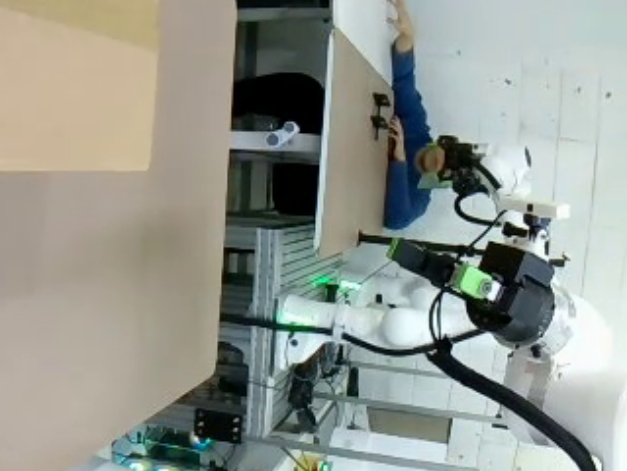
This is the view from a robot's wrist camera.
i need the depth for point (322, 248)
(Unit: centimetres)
roughly 176 centimetres
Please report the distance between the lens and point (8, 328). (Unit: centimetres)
roughly 58 centimetres
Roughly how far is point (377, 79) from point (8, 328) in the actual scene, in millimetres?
roughly 1937 millimetres
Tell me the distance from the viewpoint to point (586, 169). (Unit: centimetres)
roughly 303 centimetres
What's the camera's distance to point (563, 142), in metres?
roughly 3.05 metres
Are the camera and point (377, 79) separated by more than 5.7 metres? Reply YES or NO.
NO
